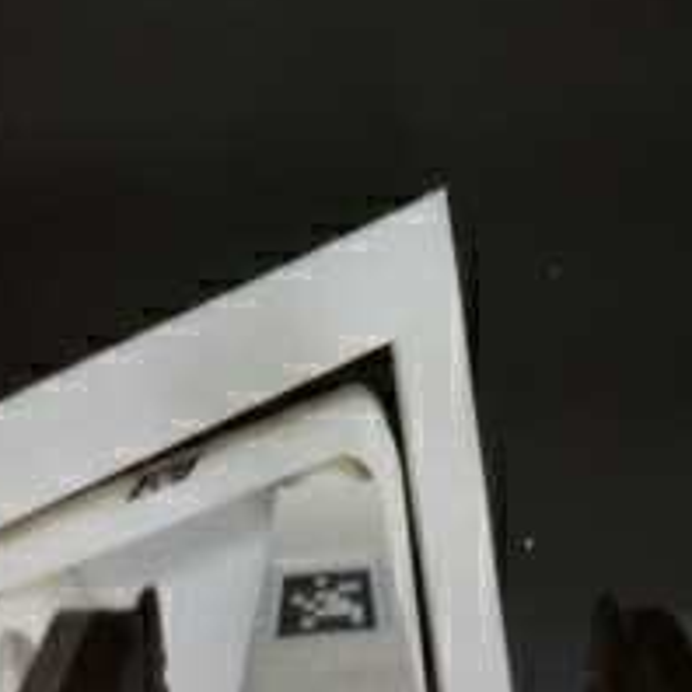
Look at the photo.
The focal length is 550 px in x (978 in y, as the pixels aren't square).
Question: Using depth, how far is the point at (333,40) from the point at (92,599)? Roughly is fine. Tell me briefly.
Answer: That's roughly 137 mm.

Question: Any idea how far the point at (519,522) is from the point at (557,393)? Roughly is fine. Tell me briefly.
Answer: ~29 mm

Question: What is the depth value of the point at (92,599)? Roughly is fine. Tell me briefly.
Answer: I'd estimate 193 mm.

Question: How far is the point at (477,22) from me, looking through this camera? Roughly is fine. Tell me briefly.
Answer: Its depth is about 186 mm.

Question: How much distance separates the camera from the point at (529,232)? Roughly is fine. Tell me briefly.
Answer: Depth: 192 mm.

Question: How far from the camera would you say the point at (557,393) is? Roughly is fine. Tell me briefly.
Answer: Roughly 196 mm.

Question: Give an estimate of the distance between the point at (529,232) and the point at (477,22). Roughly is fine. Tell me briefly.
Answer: I get 44 mm.

